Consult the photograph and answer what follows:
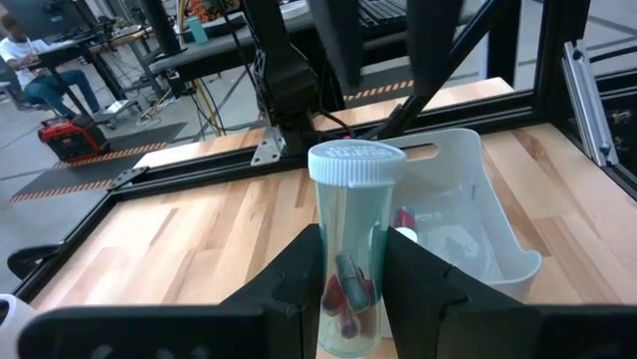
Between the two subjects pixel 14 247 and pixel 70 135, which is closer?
pixel 14 247

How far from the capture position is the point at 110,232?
1.688 feet

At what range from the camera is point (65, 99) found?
3748mm

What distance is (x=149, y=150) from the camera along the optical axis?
9.795 ft

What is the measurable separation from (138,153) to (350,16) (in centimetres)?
338.3

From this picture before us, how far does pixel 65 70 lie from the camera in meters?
3.59

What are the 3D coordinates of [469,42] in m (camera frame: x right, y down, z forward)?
(0.181, -0.171, 0.390)

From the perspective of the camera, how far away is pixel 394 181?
0.08 metres

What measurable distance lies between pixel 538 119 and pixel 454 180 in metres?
0.19

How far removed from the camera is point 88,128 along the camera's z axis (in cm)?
314.4

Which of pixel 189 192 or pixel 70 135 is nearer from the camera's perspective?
pixel 189 192

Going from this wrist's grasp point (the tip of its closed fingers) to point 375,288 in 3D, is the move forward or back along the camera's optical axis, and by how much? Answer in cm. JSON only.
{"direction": "back", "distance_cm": 1.8}

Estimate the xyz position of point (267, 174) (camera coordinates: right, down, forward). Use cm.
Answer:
(-8.8, -1.4, 52.6)

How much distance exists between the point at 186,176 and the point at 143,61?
4.38 metres

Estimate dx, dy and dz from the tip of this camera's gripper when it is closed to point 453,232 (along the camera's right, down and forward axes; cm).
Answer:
(12.9, 3.4, 22.8)

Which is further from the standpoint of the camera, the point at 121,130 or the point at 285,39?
the point at 121,130

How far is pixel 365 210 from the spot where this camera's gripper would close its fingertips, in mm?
28

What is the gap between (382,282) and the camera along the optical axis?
0.310ft

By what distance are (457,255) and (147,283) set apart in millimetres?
364

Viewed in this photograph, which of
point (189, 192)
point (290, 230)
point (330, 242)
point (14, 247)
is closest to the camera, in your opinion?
point (330, 242)

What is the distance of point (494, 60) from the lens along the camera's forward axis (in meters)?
1.41

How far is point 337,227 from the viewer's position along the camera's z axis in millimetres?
87

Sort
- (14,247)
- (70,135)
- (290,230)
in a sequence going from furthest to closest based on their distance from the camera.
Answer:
(70,135)
(14,247)
(290,230)

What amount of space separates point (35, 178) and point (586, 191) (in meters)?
4.20

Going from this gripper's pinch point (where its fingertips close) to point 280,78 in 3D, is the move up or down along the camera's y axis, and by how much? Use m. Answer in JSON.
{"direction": "up", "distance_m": 0.156}

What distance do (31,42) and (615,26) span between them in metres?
5.54

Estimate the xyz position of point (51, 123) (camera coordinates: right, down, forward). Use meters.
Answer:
(-2.675, -0.586, 3.158)
